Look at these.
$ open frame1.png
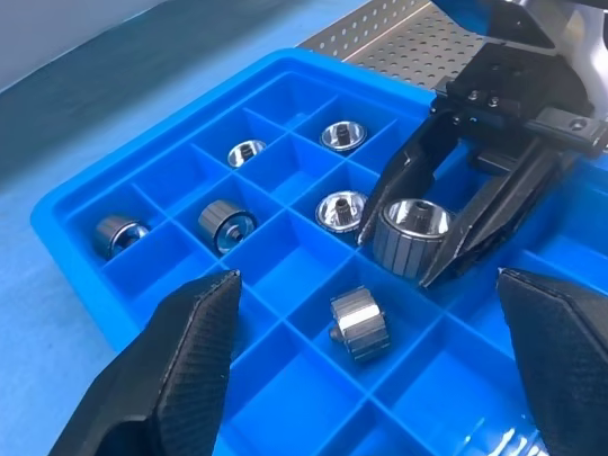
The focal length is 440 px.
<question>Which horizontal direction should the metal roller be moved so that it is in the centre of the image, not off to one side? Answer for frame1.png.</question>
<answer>Left</answer>
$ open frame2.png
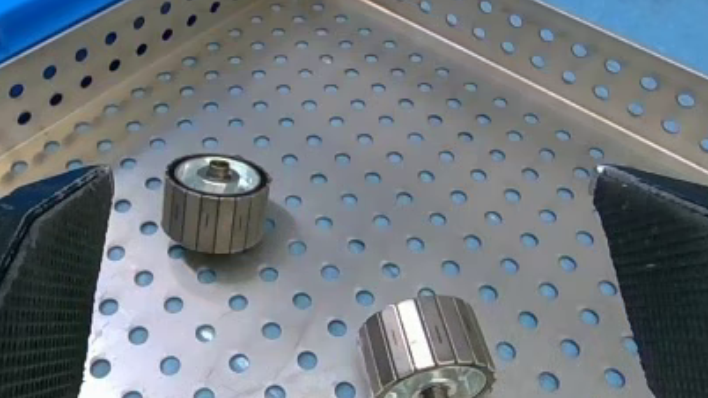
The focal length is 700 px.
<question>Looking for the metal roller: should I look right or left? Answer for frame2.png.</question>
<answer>Left</answer>
